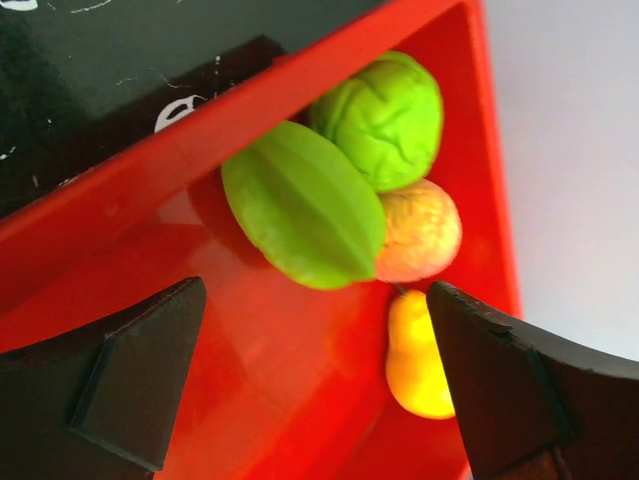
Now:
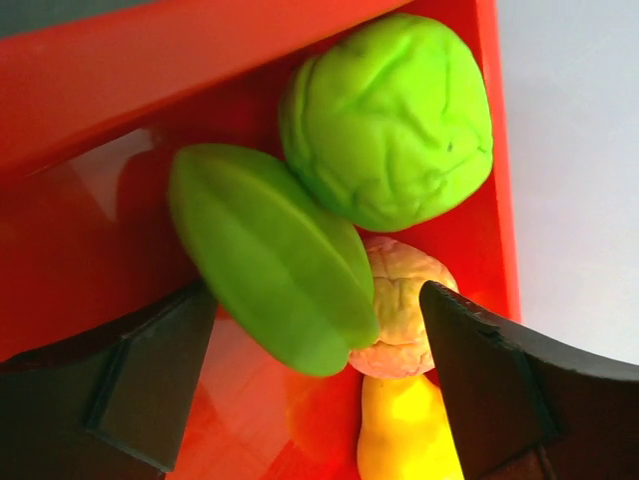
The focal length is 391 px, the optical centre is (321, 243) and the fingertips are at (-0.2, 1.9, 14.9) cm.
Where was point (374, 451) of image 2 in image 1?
[400, 364]
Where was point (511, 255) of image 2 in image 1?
[500, 193]
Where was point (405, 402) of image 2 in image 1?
[423, 325]
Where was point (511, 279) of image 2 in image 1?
[501, 214]
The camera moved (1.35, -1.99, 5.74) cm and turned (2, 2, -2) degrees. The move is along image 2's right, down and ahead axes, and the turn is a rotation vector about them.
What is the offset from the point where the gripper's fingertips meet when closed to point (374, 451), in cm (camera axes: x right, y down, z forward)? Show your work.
In image 1: (400, 364)
Lens distortion: small
Without the rotation = (400, 364) rotated by (-2, -2, 2) degrees = (382, 381)
Shift in y = 381 - 451 = -70 px
Pixels from centre = 381 - 243 = 138 px
Depth = (focal length * move down - pixels from centre * move ahead) / shift = (391 * (-1.99) - 138 * 5.74) / (-70) = (-778.09 - 792.12) / (-70) = -1570.21 / (-70) = 22.4 cm
Right of the camera = (x - centre x) * depth / focal length = (374 - 321) * 22.4 / 391 = 3.0 cm
Down from the camera = (y - centre y) * depth / focal length = (451 - 243) * 22.4 / 391 = 11.9 cm
Offset = (right, down, depth) - fingertips = (3.0, 11.9, 22.4) - (-0.2, 1.9, 14.9) = (3.2, 10.0, 7.5) cm
Between the fingers? no
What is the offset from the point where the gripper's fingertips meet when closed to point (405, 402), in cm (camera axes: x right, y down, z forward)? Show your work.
In image 1: (423, 325)
Lens distortion: small
Without the rotation = (423, 325) rotated by (-2, -2, 2) degrees = (406, 342)
Shift in y = 342 - 402 = -60 px
Pixels from centre = 342 - 243 = 99 px
Depth = (focal length * move down - pixels from centre * move ahead) / shift = (391 * (-1.99) - 99 * 5.74) / (-60) = (-778.09 - 568.26) / (-60) = -1346.35 / (-60) = 22.4 cm
Right of the camera = (x - centre x) * depth / focal length = (405 - 321) * 22.4 / 391 = 4.8 cm
Down from the camera = (y - centre y) * depth / focal length = (402 - 243) * 22.4 / 391 = 9.1 cm
Offset = (right, down, depth) - fingertips = (4.8, 9.1, 22.4) - (-0.2, 1.9, 14.9) = (5.0, 7.2, 7.5) cm
Between the fingers? no
